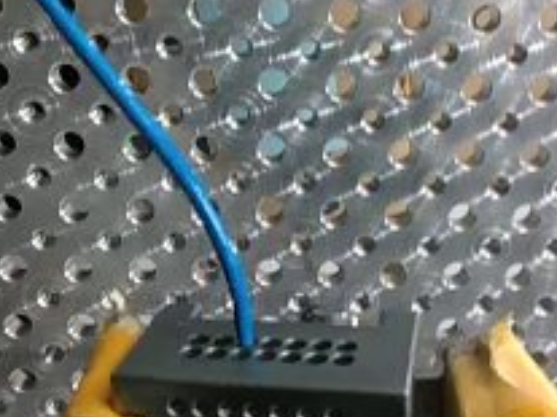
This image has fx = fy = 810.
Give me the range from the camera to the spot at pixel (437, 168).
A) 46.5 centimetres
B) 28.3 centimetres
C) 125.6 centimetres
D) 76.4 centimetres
B

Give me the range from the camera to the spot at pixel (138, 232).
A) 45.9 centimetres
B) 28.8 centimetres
B

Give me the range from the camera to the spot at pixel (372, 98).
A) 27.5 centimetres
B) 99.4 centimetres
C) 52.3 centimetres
A

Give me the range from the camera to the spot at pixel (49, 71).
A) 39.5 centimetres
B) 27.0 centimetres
B

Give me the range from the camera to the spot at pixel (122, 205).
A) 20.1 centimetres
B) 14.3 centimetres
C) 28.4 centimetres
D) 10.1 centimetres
C

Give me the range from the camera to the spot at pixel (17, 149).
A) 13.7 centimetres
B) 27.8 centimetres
B

